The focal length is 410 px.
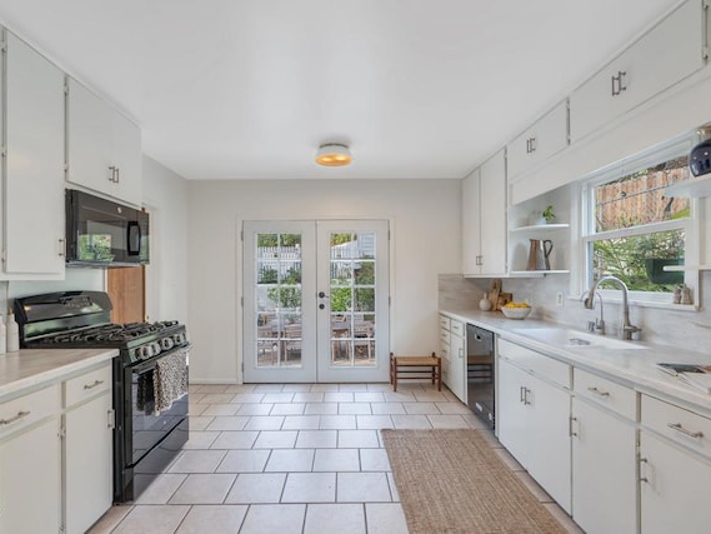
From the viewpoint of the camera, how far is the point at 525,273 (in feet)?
11.3

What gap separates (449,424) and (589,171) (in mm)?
2243

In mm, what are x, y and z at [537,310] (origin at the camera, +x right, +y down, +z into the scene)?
(1651, 397, 3749)

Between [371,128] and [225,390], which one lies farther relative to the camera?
[225,390]

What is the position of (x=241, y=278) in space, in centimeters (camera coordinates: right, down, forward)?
(-132, 13, 470)

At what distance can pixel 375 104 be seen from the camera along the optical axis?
8.70 feet

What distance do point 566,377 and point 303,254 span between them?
318 cm

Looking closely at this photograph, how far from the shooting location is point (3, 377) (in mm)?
1567

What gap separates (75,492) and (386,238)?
11.9ft

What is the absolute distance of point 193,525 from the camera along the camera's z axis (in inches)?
82.5

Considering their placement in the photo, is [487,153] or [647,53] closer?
[647,53]

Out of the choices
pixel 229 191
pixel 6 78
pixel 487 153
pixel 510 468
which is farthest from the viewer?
pixel 229 191

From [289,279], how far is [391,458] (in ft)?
8.04

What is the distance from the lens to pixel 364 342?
479 cm

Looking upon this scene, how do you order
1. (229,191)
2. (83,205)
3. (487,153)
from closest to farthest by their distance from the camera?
1. (83,205)
2. (487,153)
3. (229,191)

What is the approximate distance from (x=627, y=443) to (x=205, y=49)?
2564 mm

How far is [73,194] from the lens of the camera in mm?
2191

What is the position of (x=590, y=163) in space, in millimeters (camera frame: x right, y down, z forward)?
(1320, -583, 2334)

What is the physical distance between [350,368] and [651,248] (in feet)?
10.4

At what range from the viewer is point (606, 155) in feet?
7.16

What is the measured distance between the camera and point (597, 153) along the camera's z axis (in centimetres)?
226

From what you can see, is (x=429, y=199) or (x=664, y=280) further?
(x=429, y=199)

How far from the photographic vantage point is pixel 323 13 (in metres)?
1.73
